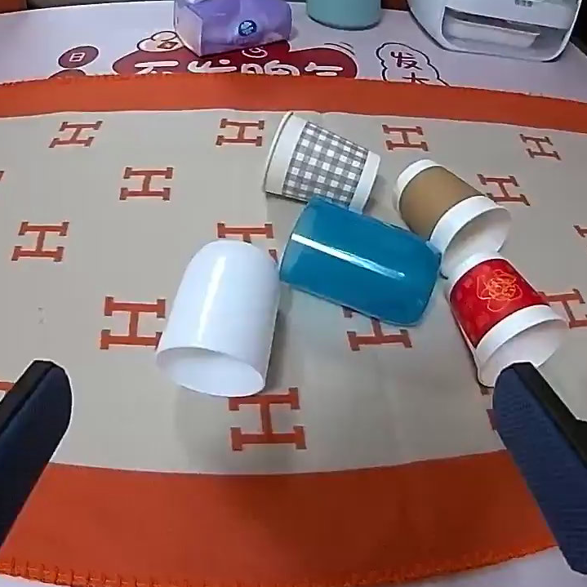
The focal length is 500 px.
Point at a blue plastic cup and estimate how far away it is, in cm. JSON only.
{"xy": [349, 258], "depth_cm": 32.9}
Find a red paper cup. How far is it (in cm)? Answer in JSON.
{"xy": [507, 321], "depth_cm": 28.8}
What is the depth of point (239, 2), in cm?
60.6
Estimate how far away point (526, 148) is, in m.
0.525
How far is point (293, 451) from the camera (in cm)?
28.5
